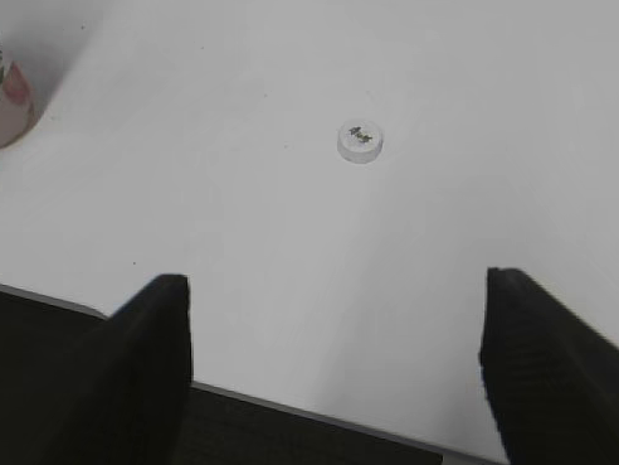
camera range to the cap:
42.1 cm
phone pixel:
phone not visible
